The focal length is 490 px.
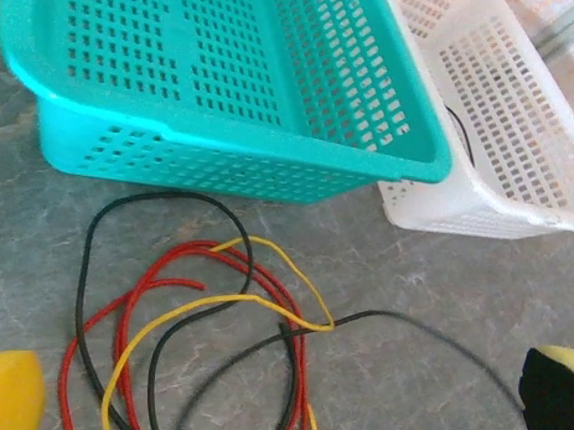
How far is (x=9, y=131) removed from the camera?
26.4 centimetres

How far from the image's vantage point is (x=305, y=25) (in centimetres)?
42.2

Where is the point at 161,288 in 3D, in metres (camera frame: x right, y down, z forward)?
(-0.071, 0.041, 0.276)

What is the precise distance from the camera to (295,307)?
32.0 centimetres

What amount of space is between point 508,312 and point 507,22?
34.2 centimetres

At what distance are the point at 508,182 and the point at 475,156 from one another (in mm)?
50

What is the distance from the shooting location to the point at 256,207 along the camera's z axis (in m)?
0.345

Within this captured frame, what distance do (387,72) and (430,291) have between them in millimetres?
184

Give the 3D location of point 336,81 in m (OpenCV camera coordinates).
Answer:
(0.040, -0.107, 0.388)

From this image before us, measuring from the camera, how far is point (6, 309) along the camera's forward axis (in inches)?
8.87

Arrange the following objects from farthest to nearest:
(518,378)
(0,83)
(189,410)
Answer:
(518,378) → (0,83) → (189,410)

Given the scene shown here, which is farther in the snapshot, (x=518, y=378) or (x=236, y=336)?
(x=518, y=378)

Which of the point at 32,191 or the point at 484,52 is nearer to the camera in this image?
the point at 32,191

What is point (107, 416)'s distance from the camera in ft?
0.743

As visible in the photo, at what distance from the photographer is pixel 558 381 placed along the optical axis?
84 mm

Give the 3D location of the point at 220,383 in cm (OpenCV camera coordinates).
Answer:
(-3.7, 9.2, 27.0)

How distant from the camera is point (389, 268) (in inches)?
15.64

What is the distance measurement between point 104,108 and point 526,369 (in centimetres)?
15.6

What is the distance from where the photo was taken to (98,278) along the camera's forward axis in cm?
25.7

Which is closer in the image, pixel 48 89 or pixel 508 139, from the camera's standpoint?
pixel 48 89

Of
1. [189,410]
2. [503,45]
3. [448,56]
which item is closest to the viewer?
[189,410]

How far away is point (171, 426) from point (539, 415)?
0.649 ft

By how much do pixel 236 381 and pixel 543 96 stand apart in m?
0.460
